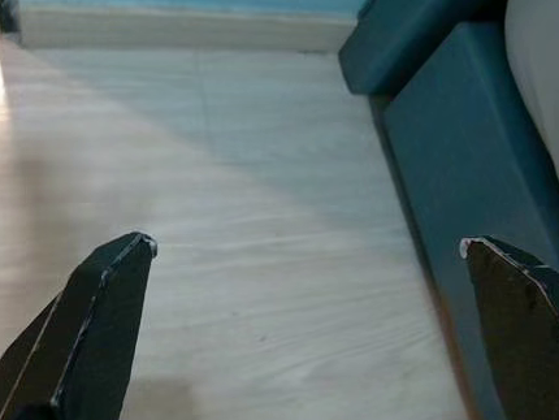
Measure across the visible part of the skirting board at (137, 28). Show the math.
True size ≈ 45.5 cm
Opposite edges: (20, 24), (346, 37)
Size in the image = √((346 - 20)² + (37 - 24)²) = 326 px
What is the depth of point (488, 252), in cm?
10.1
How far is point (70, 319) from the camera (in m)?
0.077
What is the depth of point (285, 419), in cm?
57.3
